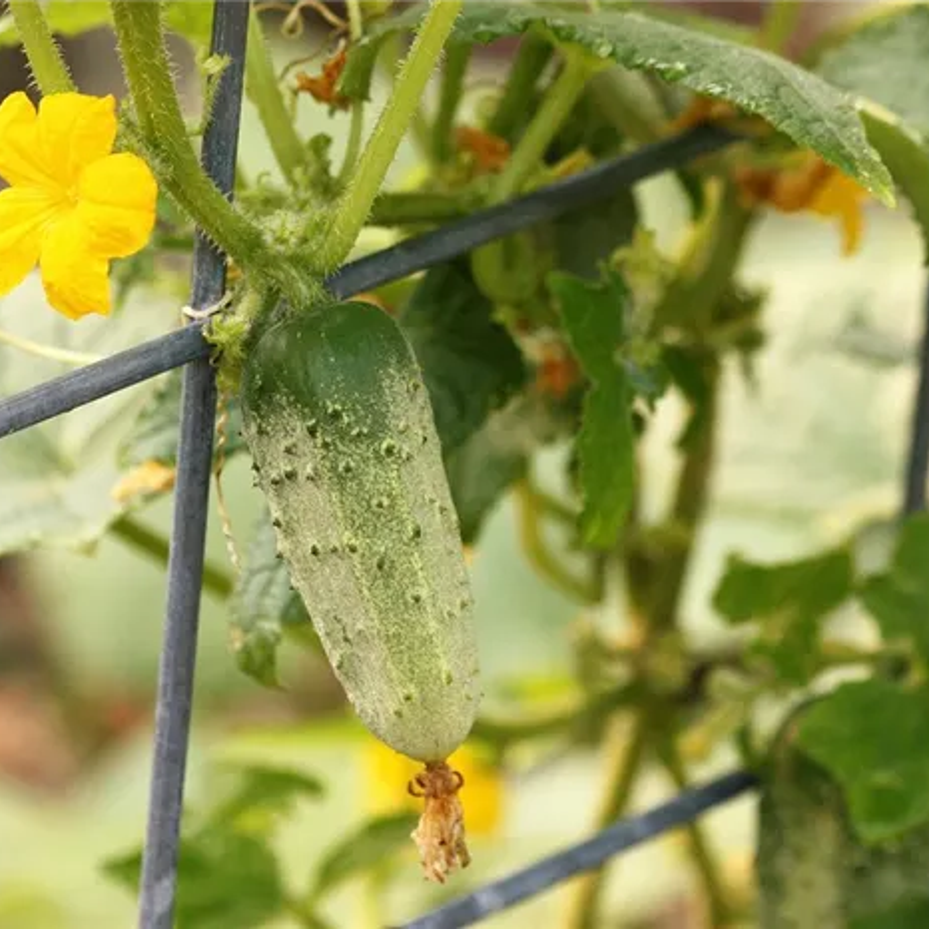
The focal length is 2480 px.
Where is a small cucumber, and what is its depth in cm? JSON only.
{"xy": [365, 519], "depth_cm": 48.4}
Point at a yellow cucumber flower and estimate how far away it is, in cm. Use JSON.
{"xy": [58, 200], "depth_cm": 48.1}
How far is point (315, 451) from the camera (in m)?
0.49
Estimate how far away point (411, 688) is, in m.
0.48
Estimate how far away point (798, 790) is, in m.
0.64
